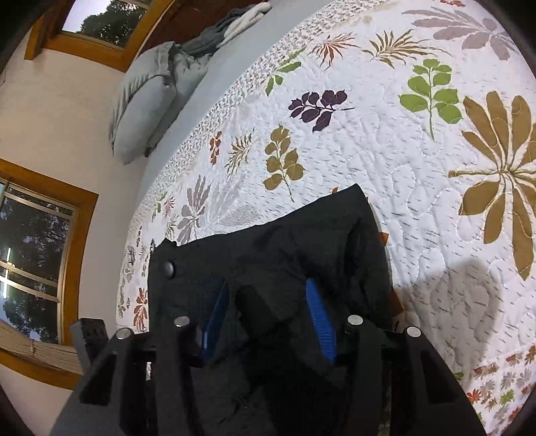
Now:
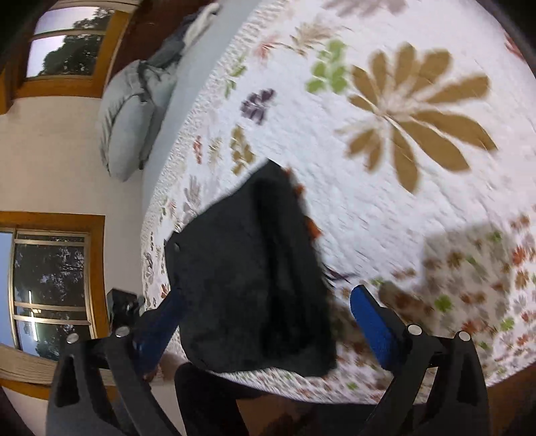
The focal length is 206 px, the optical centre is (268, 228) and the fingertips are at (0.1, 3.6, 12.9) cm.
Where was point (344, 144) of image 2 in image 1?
[456, 191]
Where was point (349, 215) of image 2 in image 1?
[449, 292]
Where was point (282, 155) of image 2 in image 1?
[351, 179]
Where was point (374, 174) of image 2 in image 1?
[489, 245]
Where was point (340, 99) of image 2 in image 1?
[448, 128]
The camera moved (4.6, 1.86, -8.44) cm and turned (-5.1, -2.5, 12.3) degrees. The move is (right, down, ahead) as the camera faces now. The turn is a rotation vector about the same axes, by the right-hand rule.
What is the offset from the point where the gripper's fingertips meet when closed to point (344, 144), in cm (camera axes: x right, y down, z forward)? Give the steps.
Match in image 1: (456, 191)
Lens distortion: too large to triangulate
Depth ~ 16.2 cm
Right of the camera ~ 6.7 cm
Down from the camera ~ -7.4 cm
From the fingertips = (right, down, depth) - fingertips = (6.7, -7.4, 16.2) - (0.1, 3.6, 12.9) = (6.6, -11.0, 3.3) cm
Between the fingers? no
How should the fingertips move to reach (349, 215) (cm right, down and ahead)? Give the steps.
Match in image 1: (449, 292)
Lens distortion: too large to triangulate
Depth ~ 16.1 cm
Right of the camera ~ 6.7 cm
Down from the camera ~ -1.0 cm
From the fingertips = (right, down, depth) - fingertips = (6.7, -1.0, 16.1) - (0.1, 3.6, 12.9) = (6.6, -4.6, 3.2) cm
Between the fingers? no
